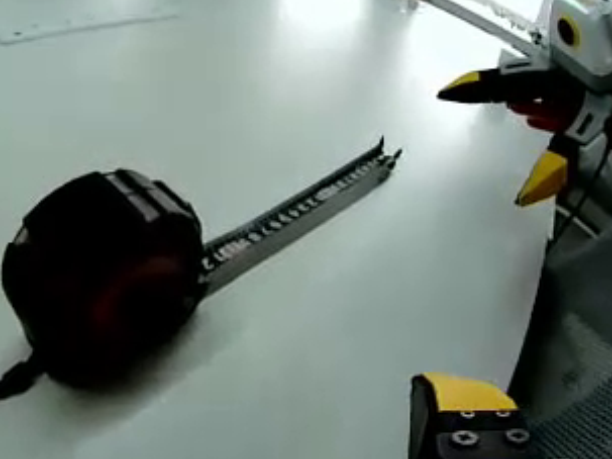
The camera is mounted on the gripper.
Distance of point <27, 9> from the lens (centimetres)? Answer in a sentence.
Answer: The camera is separated from point <27, 9> by 46.9 cm.
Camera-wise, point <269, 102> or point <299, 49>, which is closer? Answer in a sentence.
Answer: Measured from the camera, the closer of point <269, 102> and point <299, 49> is point <269, 102>.
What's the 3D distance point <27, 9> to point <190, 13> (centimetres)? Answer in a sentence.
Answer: distance from point <27, 9> to point <190, 13> is roughly 26.6 cm
